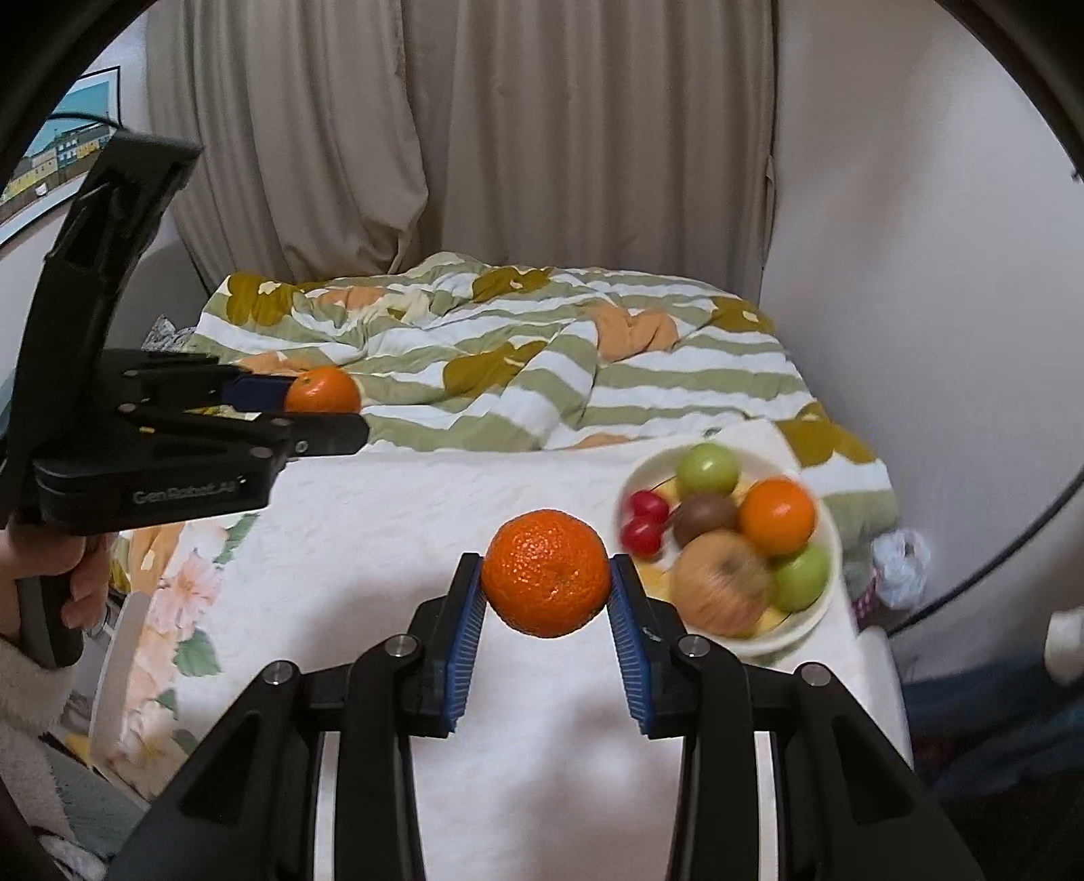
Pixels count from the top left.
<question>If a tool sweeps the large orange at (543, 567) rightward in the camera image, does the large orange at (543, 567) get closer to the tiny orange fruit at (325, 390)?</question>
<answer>No.</answer>
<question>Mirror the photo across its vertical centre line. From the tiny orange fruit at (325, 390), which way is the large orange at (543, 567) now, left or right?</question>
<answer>Left.</answer>
